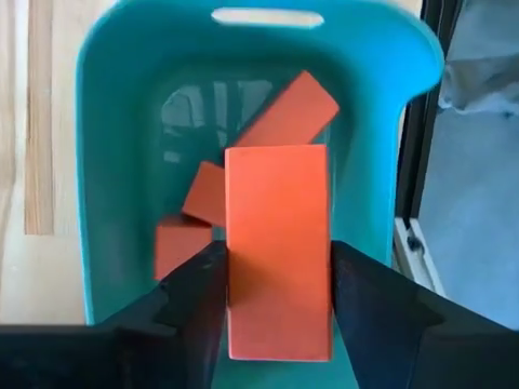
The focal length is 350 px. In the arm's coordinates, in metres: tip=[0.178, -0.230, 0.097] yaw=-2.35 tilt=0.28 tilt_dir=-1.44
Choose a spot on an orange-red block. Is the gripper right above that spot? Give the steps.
Orange-red block: at (303, 109)
Where the gripper would land: (283, 259)
Offset right in the picture ~ 0.031 m
Offset up in the picture ~ 0.056 m
Picture right, in the arm's axes = (cos(yaw), sin(yaw)) = (cos(-2.35), sin(-2.35)) = (-0.703, -0.711)
Picture up, in the arm's axes = (-sin(yaw), cos(yaw)) = (0.711, -0.703)
Move = offset right * picture right + offset up * picture up = 0.031 * (-0.703, -0.711) + 0.056 * (0.711, -0.703) = (0.018, -0.061) m
New position = tip + move = (0.178, -0.230) + (0.018, -0.061) = (0.196, -0.291) m
Length of the move = sqrt(0.018**2 + (-0.061)**2) = 0.064 m
Lined up (within 0.02 m)? 0.064 >= 0.02, so no
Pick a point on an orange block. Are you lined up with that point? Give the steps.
Orange block: at (276, 176)
Where the gripper would land: (283, 259)
Offset right in the picture ~ -0.005 m
Offset up in the picture ~ 0.026 m
Picture right, in the arm's axes = (cos(yaw), sin(yaw)) = (cos(-2.35), sin(-2.35)) = (-0.703, -0.711)
Picture up, in the arm's axes = (-sin(yaw), cos(yaw)) = (0.711, -0.703)
Move = offset right * picture right + offset up * picture up = -0.005 * (-0.703, -0.711) + 0.026 * (0.711, -0.703) = (0.022, -0.015) m
New position = tip + move = (0.178, -0.230) + (0.022, -0.015) = (0.200, -0.245) m
Length of the move = sqrt(0.022**2 + (-0.015)**2) = 0.027 m
Lined up (within 0.02 m)? 0.027 >= 0.02, so no
